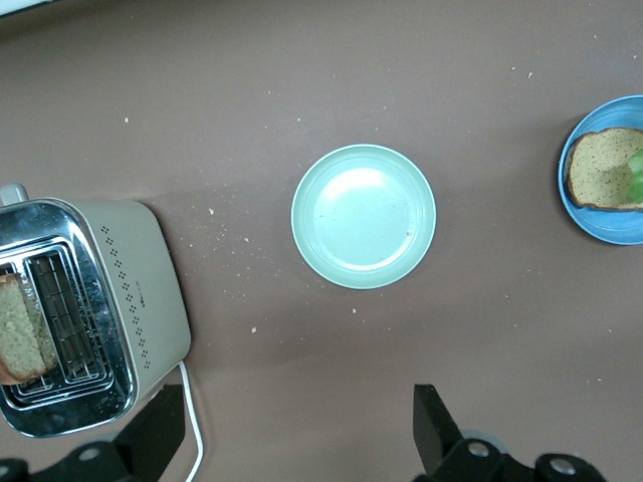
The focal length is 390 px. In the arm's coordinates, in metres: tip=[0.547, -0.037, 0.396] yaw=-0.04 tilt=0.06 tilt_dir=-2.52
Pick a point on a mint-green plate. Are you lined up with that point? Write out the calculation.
Mint-green plate: pixel (363, 220)
Spot straight below the gripper: (331, 253)
Error right in the image ≈ 0.045 m
Error up in the image ≈ 0.046 m
Image right, in the arm's axes = (cos(yaw), sin(yaw)) = (cos(-0.04), sin(-0.04)) = (0.999, -0.040)
Image up, in the arm's axes = (-sin(yaw), cos(yaw)) = (0.040, 0.999)
Move = error right × image right + error up × image up = 0.045 × (0.999, -0.040) + 0.046 × (0.040, 0.999) = (0.047, 0.044) m
Goal = tip + move = (0.547, -0.037) + (0.047, 0.044) = (0.594, 0.007) m
Length of the move = √(0.047² + 0.044²) = 0.064 m
Lined up (within 0.02 m)? 0.064 ≥ 0.02, so no
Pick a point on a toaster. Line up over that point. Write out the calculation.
Toaster: pixel (94, 261)
Spot straight below the gripper: (331, 253)
Error right in the image ≈ -0.235 m
Error up in the image ≈ 0.020 m (measured parallel to the ground, though from here the point appears below the landing spot)
Image right, in the arm's axes = (cos(yaw), sin(yaw)) = (cos(-0.04), sin(-0.04)) = (0.999, -0.040)
Image up, in the arm's axes = (-sin(yaw), cos(yaw)) = (0.040, 0.999)
Move = error right × image right + error up × image up = -0.235 × (0.999, -0.040) + 0.020 × (0.040, 0.999) = (-0.234, 0.029) m
Goal = tip + move = (0.547, -0.037) + (-0.234, 0.029) = (0.313, -0.008) m
Length of the move = √((-0.234)² + 0.029²) = 0.236 m
Already lined up (within 0.02 m)? 0.236 ≥ 0.02, so no
